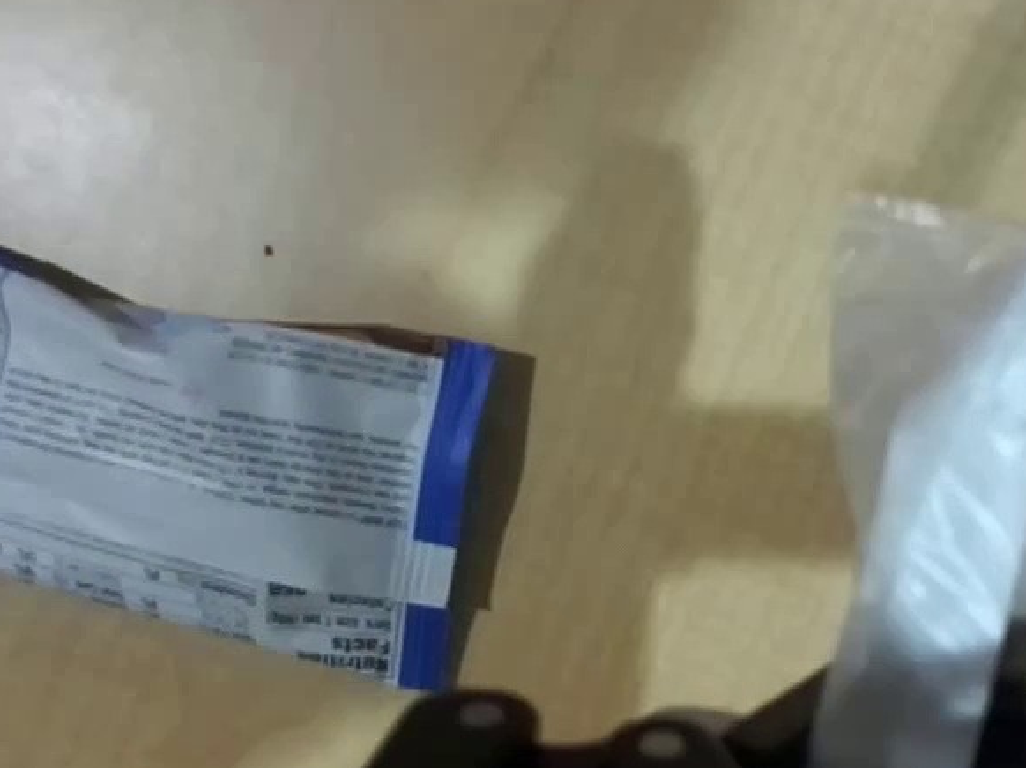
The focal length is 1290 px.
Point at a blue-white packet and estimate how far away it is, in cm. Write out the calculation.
Position in the image: (200, 469)
Edges: (100, 599), (165, 313)
Size in pixels = √((165 − 100)² + (599 − 313)²) = 293 px
True size ≈ 5.9 cm
Distance from the camera = focal length × true size / size in pixels = 1290 × 5.9 / 293 = 26.0 cm
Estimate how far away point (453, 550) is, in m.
0.26
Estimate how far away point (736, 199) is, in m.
0.25
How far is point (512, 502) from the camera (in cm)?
26.3
